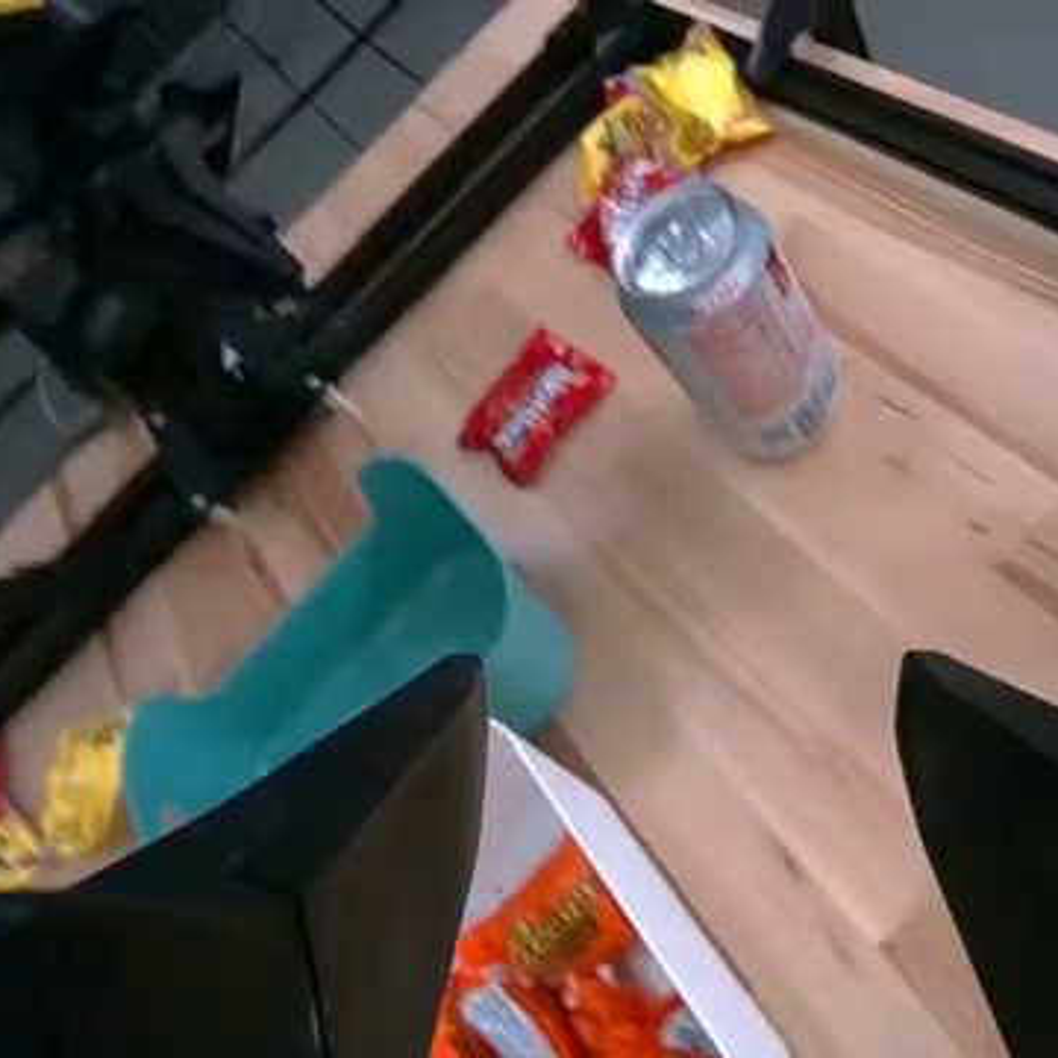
Okay, and how long is the silver can at pixel (718,307)? [cm] Leave out the unit. -> 12.7
2cm wide hole, the silver can at pixel (718,307) pass or not
(Y/N) -> N
Which has the larger depth value, the black frame rail or the silver can at pixel (718,307)? -> black frame rail
